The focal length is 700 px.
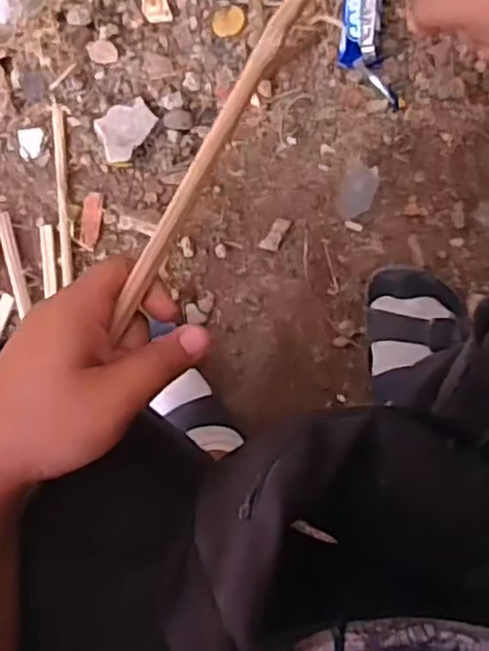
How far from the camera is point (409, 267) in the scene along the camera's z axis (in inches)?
29.68

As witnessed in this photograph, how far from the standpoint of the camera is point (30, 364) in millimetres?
342

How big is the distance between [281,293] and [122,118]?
0.887 feet

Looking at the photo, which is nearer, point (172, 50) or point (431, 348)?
point (431, 348)

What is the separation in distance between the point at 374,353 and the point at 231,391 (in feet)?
0.563

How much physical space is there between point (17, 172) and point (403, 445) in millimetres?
628

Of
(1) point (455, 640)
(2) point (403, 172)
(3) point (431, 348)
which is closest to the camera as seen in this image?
(1) point (455, 640)

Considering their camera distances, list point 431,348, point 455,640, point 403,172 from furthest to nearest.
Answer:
point 403,172, point 431,348, point 455,640

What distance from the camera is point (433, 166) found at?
0.785m

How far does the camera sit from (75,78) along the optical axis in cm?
80.4

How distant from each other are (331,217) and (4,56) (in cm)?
41.6

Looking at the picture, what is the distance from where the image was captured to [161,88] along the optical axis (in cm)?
79.5

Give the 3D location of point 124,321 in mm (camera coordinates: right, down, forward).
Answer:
(-64, -2, 376)

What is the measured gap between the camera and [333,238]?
0.788 metres

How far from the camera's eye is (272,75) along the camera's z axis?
0.783 metres

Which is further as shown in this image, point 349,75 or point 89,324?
point 349,75

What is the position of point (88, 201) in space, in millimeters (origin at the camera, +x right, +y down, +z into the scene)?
(-180, -144, 811)

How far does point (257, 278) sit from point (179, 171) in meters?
0.157

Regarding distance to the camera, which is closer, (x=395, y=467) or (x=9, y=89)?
(x=395, y=467)

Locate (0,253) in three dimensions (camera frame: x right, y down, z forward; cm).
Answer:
(-28.3, -8.5, 82.4)

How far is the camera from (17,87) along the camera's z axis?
2.637ft

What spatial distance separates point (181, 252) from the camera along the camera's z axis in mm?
810

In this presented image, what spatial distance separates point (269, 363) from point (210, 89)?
1.055 ft
